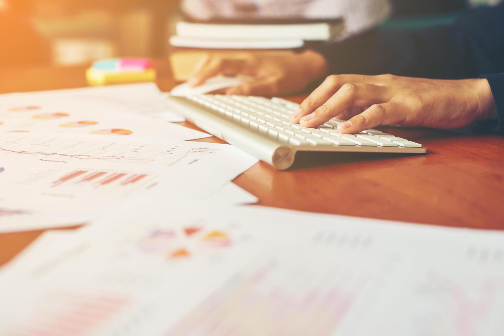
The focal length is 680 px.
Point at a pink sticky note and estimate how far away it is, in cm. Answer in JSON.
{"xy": [135, 64], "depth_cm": 83.5}
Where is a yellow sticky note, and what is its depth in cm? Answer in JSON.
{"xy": [118, 77], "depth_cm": 81.5}
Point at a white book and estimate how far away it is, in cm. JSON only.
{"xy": [261, 32], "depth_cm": 77.1}
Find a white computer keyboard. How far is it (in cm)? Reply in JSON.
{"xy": [280, 127], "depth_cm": 50.4}
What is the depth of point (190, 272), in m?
0.375
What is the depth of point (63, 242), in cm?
39.1
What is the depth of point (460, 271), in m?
0.374
